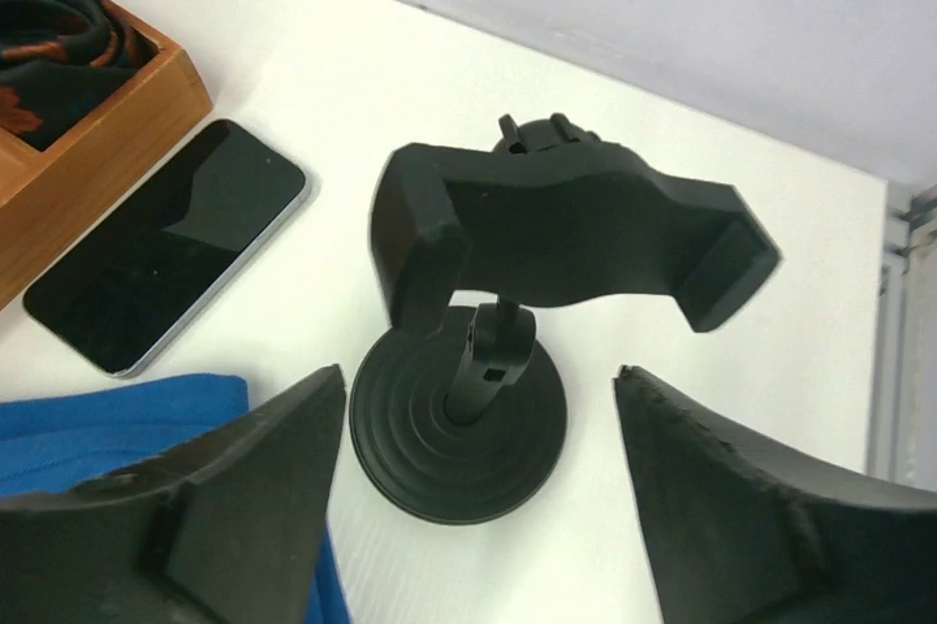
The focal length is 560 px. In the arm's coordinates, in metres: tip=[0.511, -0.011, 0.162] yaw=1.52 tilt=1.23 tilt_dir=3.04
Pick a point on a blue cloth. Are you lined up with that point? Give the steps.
Blue cloth: pixel (20, 447)
Where the gripper would land if it went straight down: (440, 439)
Gap right in the picture: about -0.176 m
Gap up in the picture: about -0.009 m
Picture right, in the arm's axes = (cos(yaw), sin(yaw)) = (cos(1.52), sin(1.52)) = (0.051, 0.999)
Picture up, in the arm's axes = (-sin(yaw), cos(yaw)) = (-0.999, 0.051)
Move = gap right * picture right + gap up * picture up = -0.176 * (0.051, 0.999) + (-0.009) * (-0.999, 0.051) = (0.000, -0.176) m
Goal = tip + move = (0.511, -0.011) + (0.000, -0.176) = (0.511, -0.187) m
Length of the move = sqrt(0.000^2 + (-0.176)^2) = 0.176 m
Lined up (within 0.02 m)? 0.176 >= 0.02, so no
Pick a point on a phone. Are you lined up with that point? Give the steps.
Phone: pixel (150, 265)
Where the gripper would land if it went straight down: (440, 439)
Gap right in the picture: about -0.154 m
Gap up in the picture: about 0.087 m
Picture right, in the arm's axes = (cos(yaw), sin(yaw)) = (cos(1.52), sin(1.52)) = (0.051, 0.999)
Picture up, in the arm's axes = (-sin(yaw), cos(yaw)) = (-0.999, 0.051)
Move = gap right * picture right + gap up * picture up = -0.154 * (0.051, 0.999) + 0.087 * (-0.999, 0.051) = (-0.095, -0.149) m
Goal = tip + move = (0.511, -0.011) + (-0.095, -0.149) = (0.416, -0.160) m
Length of the move = sqrt((-0.095)^2 + (-0.149)^2) = 0.177 m
Lined up (within 0.02 m)? 0.177 >= 0.02, so no
